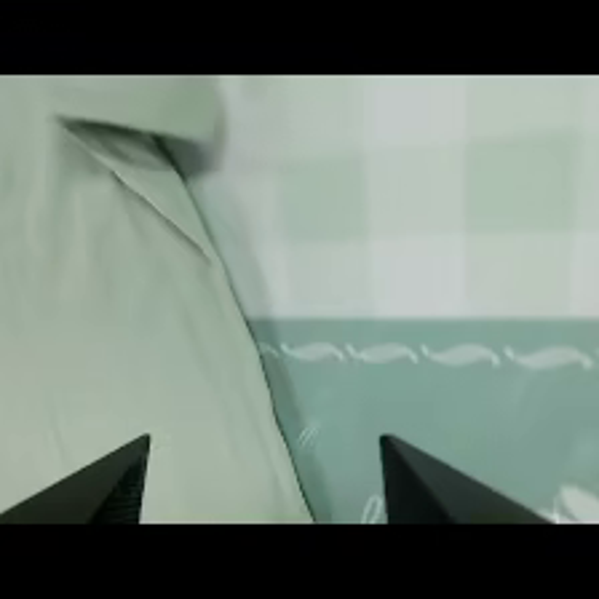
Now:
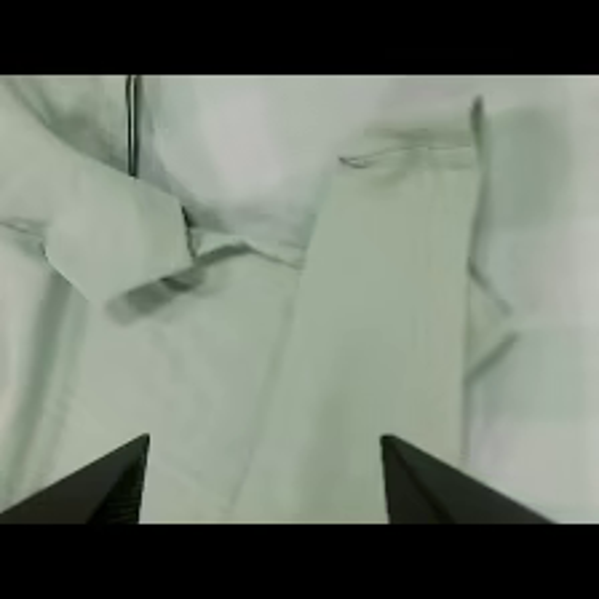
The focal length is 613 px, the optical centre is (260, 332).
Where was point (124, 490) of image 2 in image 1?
on the gripper
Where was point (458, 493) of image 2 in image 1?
on the gripper
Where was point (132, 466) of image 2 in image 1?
on the gripper
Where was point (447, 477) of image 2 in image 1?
on the gripper
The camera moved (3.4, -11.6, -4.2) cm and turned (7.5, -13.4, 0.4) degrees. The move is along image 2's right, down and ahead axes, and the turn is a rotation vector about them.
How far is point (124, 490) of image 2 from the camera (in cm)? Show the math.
Match in image 1: it moves with the camera, so can't triangulate
Depth by eye ≈ 16.7 cm
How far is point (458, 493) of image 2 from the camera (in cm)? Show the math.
Match in image 1: it moves with the camera, so can't triangulate
Depth by eye ≈ 14.8 cm
